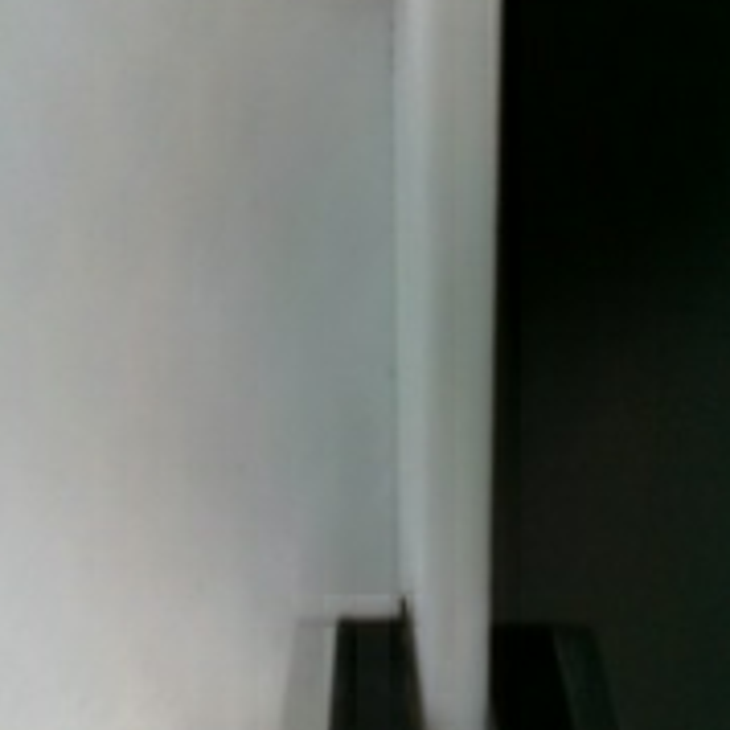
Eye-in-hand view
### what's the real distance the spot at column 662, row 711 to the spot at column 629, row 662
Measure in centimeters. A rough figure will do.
1 centimeter

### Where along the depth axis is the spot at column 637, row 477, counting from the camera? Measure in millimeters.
103 millimeters

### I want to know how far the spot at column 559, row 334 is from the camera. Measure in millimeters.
97 millimeters

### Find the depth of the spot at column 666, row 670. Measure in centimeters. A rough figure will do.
11 centimeters

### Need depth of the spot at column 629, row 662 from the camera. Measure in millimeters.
109 millimeters

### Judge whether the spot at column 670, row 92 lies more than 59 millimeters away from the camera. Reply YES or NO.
YES

